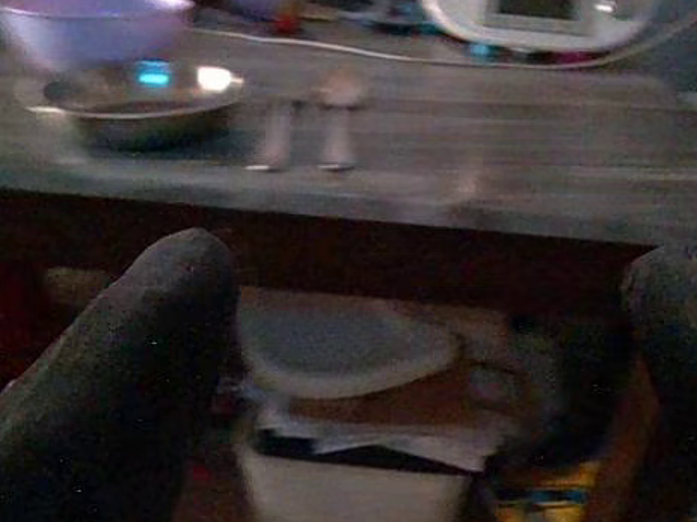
the point at (635,46) z-depth = 66.6 cm
farther one between the point at (38,394) and the point at (346,77) = The point at (346,77)
the point at (38,394) ↔ the point at (157,426) distance = 1.4 cm
far object the point at (447,383) vs the point at (157,426) = The point at (447,383)
estimated depth of the point at (454,459) = 81.9 cm
